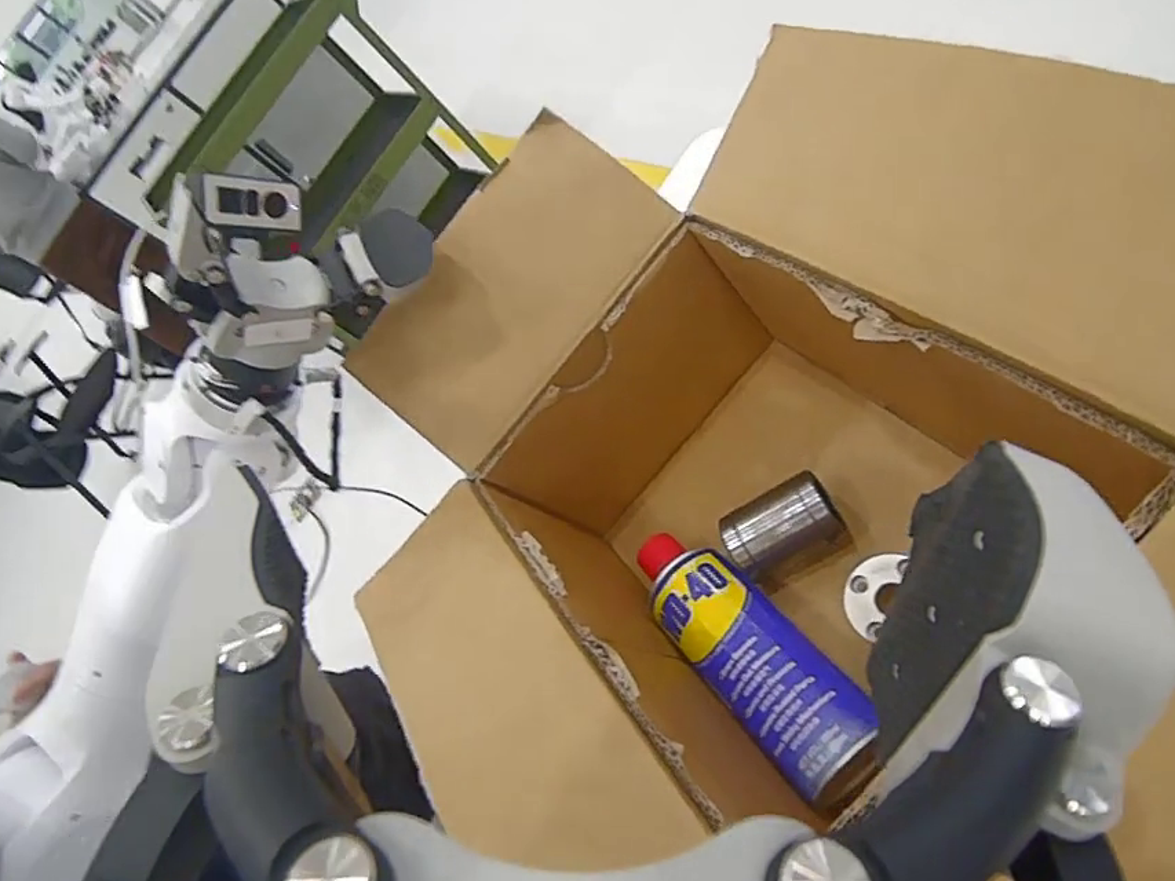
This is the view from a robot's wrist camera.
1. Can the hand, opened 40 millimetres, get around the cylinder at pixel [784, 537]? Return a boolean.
false
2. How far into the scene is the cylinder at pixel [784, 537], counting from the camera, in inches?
Its depth is about 16.9 inches.
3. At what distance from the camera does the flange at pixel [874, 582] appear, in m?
Depth: 0.403 metres.
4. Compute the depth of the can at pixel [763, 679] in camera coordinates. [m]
About 0.380 metres from the camera.
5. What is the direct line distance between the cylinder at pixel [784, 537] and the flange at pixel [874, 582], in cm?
I'd say 6.1 centimetres.
